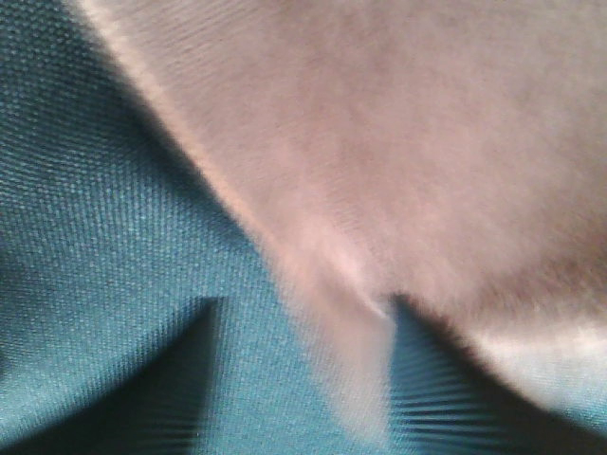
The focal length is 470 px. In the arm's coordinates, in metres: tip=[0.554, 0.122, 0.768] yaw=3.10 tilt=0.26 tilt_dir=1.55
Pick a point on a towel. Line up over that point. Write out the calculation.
Towel: at (380, 139)
Spot straight below the gripper: (300, 246)
Gap right in the picture: about 0.021 m
Gap up in the picture: about 0.037 m
Picture right, in the arm's axes = (cos(yaw), sin(yaw)) = (cos(3.10), sin(3.10)) = (-0.999, 0.042)
Picture up, in the arm's axes = (-sin(yaw), cos(yaw)) = (-0.042, -0.999)
Move = gap right * picture right + gap up * picture up = 0.021 * (-0.999, 0.042) + 0.037 * (-0.042, -0.999) = (-0.023, -0.036) m
Goal = tip + move = (0.554, 0.122) + (-0.023, -0.036) = (0.531, 0.086) m
Distance to move = sqrt((-0.023)^2 + (-0.036)^2) = 0.043 m
Already lined up (within 0.02 m)? 0.043 >= 0.02, so no
